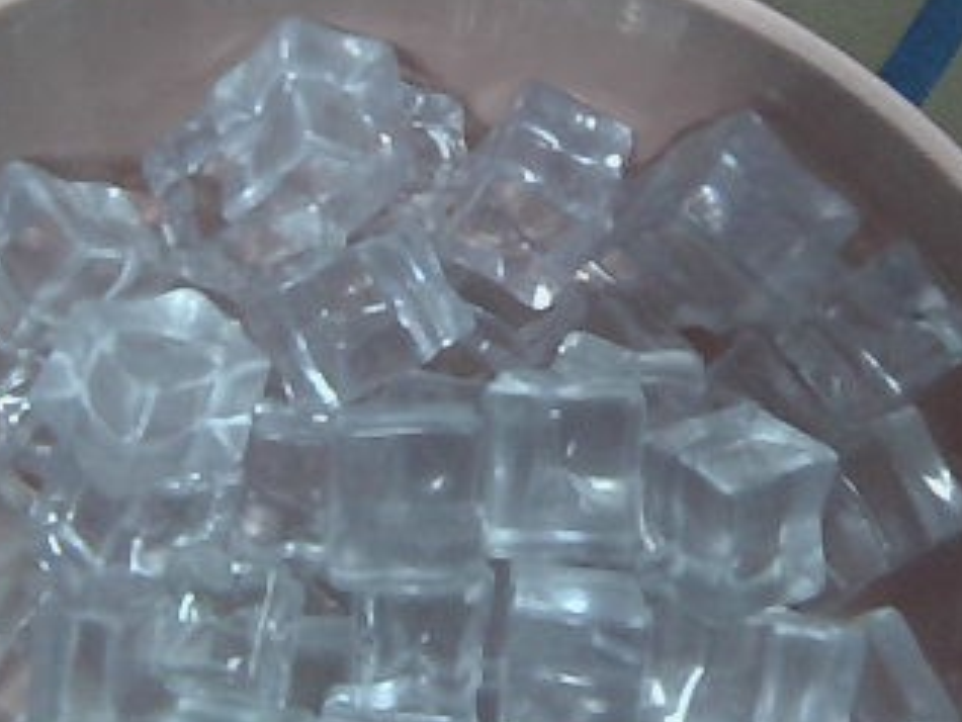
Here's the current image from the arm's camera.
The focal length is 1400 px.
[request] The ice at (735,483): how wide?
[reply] 1.0 in
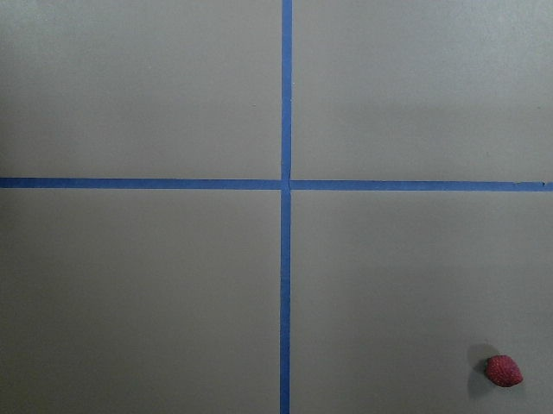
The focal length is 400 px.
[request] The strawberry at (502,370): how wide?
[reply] 1.2 in
